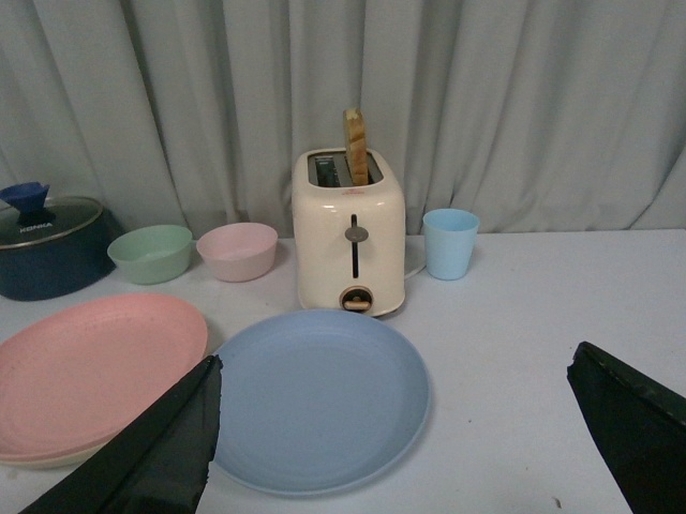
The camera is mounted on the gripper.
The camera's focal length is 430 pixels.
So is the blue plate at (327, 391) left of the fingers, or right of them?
left
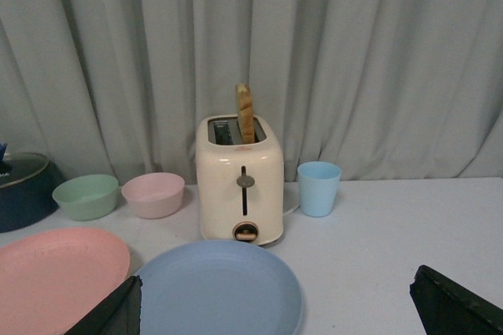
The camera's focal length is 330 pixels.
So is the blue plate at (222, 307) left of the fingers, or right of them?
left
